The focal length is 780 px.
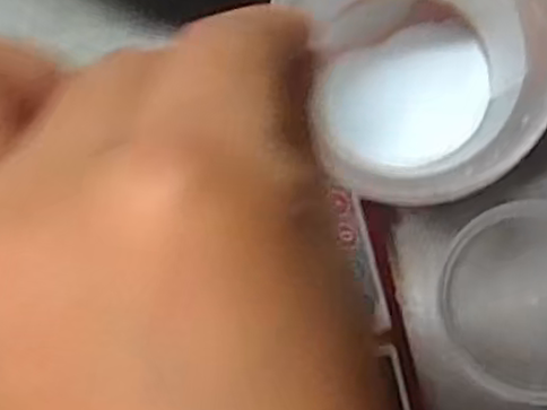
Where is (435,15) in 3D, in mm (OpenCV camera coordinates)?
(72, -84, 337)

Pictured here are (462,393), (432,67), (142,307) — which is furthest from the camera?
(462,393)

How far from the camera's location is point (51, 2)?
507 millimetres

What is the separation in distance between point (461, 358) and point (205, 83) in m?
0.344

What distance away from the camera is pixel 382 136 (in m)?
0.330

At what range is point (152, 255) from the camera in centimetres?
8.8

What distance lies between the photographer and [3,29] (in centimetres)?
52.1

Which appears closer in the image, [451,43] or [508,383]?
[451,43]

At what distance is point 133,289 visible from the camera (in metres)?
0.088

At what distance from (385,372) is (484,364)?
2.59 inches

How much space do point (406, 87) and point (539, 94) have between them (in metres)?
0.083

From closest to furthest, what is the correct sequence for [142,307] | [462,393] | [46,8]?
[142,307], [462,393], [46,8]

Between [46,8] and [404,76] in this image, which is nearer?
[404,76]

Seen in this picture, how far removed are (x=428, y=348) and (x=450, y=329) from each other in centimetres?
1.5

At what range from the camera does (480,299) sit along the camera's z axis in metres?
0.422

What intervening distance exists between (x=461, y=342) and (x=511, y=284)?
0.042 meters

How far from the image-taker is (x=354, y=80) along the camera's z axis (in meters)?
0.337

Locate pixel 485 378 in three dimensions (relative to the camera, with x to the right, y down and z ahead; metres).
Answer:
(0.112, 0.092, 0.411)

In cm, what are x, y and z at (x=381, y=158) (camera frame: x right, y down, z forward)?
(4.6, -2.0, 32.8)

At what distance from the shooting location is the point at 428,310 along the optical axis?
1.388ft

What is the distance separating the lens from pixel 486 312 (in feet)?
1.380

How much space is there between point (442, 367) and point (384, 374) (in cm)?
5.4

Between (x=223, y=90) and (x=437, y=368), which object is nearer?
(x=223, y=90)
